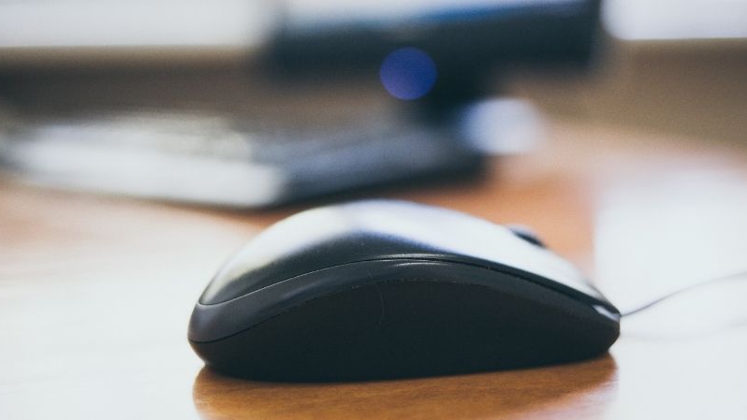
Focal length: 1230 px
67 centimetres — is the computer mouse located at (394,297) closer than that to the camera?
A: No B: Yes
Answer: B: Yes
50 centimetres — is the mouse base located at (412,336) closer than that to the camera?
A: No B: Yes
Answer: B: Yes
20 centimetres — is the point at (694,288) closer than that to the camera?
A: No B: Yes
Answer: A: No
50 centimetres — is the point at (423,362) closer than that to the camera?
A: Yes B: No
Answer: A: Yes
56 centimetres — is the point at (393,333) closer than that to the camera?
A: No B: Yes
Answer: B: Yes
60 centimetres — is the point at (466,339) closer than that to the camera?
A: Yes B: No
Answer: A: Yes
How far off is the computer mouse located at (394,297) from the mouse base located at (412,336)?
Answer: 1.1 centimetres
